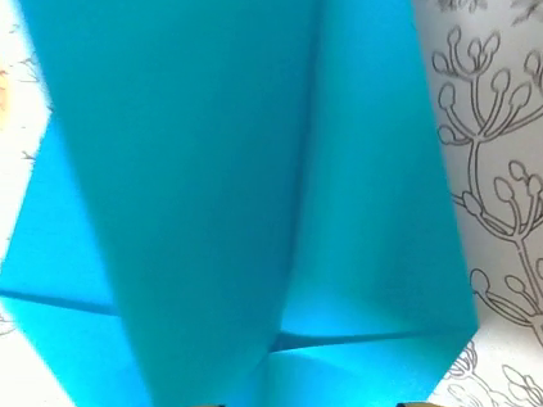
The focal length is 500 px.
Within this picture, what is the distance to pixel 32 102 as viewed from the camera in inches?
6.68

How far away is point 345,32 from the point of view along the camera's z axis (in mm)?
108

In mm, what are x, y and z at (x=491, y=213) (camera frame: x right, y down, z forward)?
(48, 2, 107)

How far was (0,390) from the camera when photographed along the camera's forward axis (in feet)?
0.634

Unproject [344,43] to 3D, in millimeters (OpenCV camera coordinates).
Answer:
(16, -34, 108)

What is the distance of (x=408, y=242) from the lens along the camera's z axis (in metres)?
0.108

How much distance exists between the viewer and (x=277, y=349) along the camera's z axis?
0.122 metres

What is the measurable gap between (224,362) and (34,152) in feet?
0.344

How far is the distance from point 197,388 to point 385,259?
5.0cm

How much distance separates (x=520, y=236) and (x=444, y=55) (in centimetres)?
4.3

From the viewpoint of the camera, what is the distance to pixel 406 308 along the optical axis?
0.109m

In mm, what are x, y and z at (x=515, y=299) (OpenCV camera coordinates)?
(54, 21, 106)

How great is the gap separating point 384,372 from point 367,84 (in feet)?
0.214

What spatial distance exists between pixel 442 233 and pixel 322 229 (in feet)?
0.087

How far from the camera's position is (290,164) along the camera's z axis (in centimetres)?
11.2

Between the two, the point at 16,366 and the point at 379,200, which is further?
the point at 16,366

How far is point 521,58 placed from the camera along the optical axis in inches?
4.03

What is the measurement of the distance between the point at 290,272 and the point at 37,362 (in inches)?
4.58

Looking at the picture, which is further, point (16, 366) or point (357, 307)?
point (16, 366)

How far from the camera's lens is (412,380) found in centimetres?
11.1
